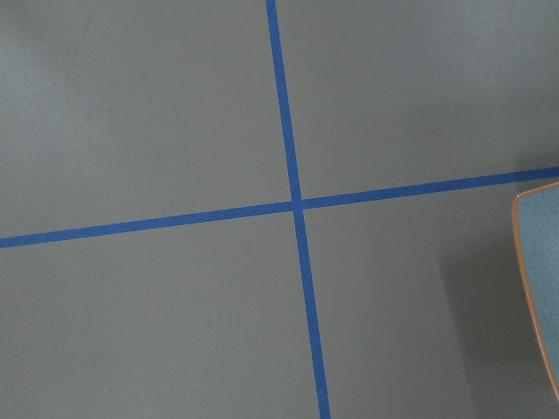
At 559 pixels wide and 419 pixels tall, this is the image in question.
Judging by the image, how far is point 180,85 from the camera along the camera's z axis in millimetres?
424

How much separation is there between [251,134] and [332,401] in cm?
27.4

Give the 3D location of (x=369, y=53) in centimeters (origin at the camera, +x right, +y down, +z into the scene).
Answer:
(9.4, -16.4, 42.1)

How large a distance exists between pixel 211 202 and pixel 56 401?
9.73 inches

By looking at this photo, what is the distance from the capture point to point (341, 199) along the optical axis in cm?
40.7

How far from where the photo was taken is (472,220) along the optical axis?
0.40 metres

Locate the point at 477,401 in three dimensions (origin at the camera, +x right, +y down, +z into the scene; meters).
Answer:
(0.187, 0.180, 0.383)

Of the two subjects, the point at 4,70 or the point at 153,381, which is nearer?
the point at 153,381

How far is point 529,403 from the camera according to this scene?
38.0 cm

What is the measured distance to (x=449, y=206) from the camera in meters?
0.40

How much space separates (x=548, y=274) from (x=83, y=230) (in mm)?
435

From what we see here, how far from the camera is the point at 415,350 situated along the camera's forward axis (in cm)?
39.0

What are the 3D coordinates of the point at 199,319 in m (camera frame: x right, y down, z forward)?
(-0.079, 0.106, 0.400)

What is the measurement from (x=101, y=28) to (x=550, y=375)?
539 mm

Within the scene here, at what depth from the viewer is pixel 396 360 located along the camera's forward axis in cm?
39.0

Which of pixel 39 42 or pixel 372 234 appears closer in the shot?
pixel 372 234

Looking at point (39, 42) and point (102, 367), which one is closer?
point (102, 367)

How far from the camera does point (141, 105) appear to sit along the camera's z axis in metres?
0.42

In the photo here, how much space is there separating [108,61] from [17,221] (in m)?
0.19

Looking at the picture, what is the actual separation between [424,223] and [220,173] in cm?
21.0

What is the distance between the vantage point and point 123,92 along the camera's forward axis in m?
0.42
